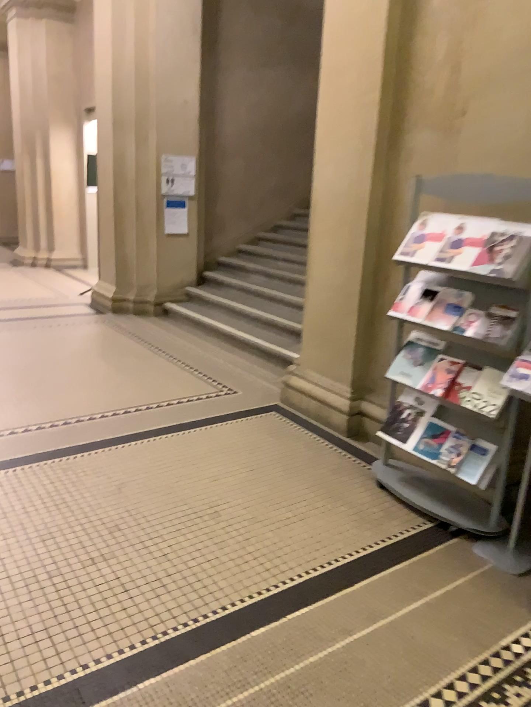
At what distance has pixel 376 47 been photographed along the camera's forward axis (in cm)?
330

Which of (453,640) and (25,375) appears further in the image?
(25,375)

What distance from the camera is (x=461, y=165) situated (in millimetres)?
2957

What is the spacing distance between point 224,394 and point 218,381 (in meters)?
0.29

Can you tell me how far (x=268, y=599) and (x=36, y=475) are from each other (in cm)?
147

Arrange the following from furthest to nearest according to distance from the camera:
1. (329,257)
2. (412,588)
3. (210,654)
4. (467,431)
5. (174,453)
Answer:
(329,257)
(174,453)
(467,431)
(412,588)
(210,654)

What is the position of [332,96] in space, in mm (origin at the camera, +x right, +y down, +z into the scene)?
(415, -1533, 3611)

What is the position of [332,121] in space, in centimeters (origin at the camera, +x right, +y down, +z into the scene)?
(42, -139, 364)

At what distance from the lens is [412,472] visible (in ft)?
10.2

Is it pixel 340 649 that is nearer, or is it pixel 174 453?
pixel 340 649

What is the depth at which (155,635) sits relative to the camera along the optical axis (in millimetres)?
2010

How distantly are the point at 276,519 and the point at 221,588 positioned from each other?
0.56 m

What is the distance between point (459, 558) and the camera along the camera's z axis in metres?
2.52

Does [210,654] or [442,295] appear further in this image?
[442,295]

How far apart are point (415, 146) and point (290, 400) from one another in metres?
1.88

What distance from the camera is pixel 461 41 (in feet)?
9.63

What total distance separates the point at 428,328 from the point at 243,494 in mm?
1237

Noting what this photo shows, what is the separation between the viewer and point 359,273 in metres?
3.62

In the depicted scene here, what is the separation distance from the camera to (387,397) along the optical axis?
341cm

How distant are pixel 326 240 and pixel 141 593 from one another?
243 centimetres

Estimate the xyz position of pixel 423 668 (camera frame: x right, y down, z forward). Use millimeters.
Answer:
(521, 1061, 1929)

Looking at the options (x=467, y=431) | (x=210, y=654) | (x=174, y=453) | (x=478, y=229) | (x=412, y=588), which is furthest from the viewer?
(x=174, y=453)

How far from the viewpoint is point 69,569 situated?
2303 millimetres
